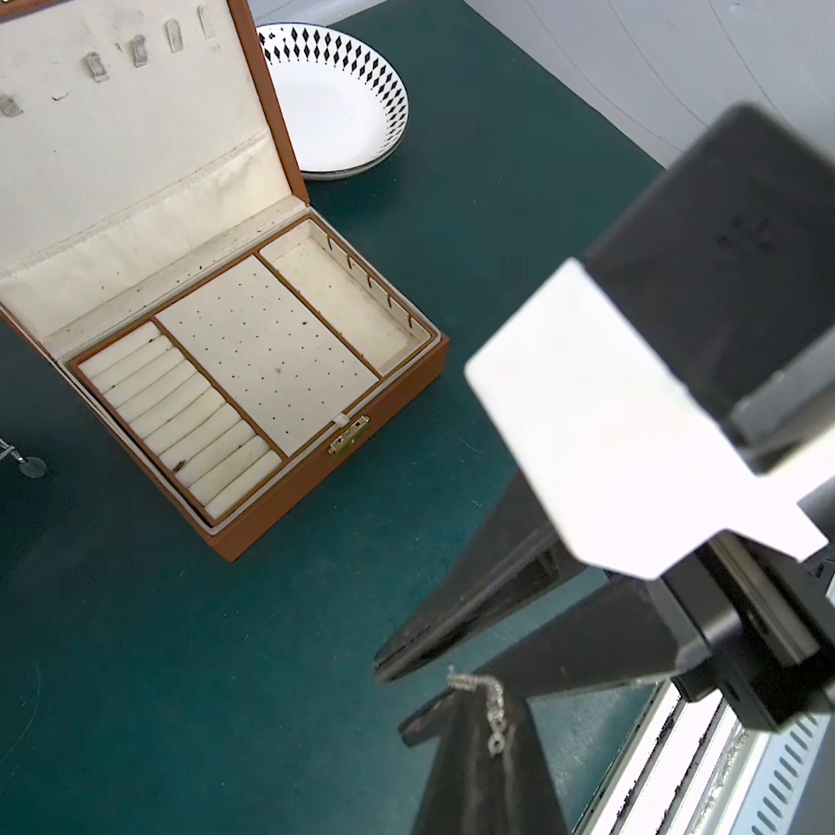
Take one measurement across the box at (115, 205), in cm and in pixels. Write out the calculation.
True size ~ 24.3 cm
Opposite edges: (2, 315), (265, 62)
Apparent size = sqrt((265 - 2)**2 + (315 - 62)**2) = 365 px
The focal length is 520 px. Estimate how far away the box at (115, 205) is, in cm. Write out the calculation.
Distance from the camera = focal length * true size / apparent size = 520 * 24.3 / 365 = 34.6 cm
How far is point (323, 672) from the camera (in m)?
0.374
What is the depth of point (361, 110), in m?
0.575
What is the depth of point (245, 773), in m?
0.343
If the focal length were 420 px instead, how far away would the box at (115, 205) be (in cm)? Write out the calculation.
Distance from the camera = focal length * true size / apparent size = 420 * 24.3 / 365 = 28.0 cm
